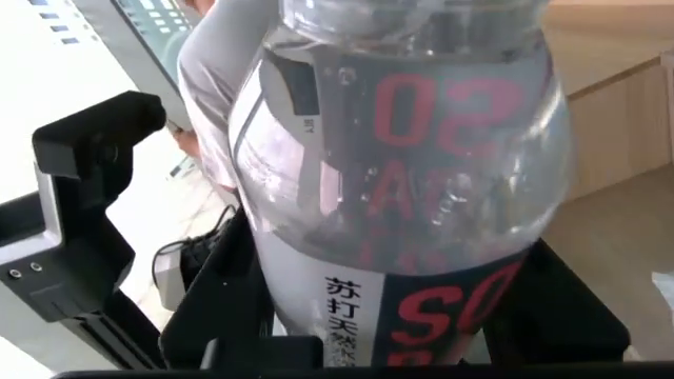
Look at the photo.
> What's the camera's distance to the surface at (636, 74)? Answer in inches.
24.9 in
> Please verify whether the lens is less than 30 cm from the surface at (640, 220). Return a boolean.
False
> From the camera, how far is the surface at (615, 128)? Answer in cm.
69.3 cm
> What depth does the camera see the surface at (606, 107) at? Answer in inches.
26.4 in
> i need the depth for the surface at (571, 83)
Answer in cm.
69.0 cm
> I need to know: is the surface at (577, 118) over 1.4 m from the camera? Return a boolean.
False
